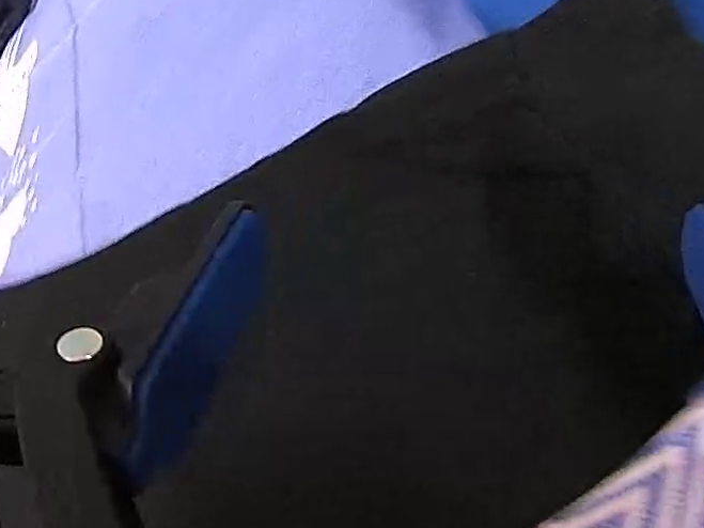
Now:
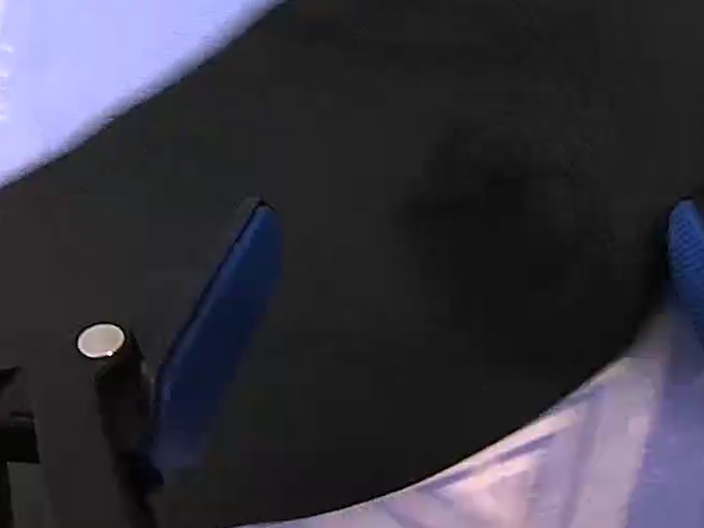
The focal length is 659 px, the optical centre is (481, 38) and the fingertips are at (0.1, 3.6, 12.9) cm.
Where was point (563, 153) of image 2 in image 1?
[613, 254]
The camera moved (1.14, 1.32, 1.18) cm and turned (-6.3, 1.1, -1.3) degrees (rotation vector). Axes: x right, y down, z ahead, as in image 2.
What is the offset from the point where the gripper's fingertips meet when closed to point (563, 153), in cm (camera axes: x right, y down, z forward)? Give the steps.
Same point in image 1: (613, 254)
Lens distortion: too large to triangulate
Depth ≈ 14.1 cm
Right of the camera = (x - centre x) · depth / focal length = (563 - 481) · 14.1 / 659 = 1.8 cm
Down from the camera = (y - centre y) · depth / focal length = (153 - 38) · 14.1 / 659 = 2.5 cm
From the fingertips = (right, down, depth) - fingertips = (1.8, 2.5, 14.1) - (0.1, 3.6, 12.9) = (1.7, -1.1, 1.2) cm
Would the fingertips close on that exact spot? maybe
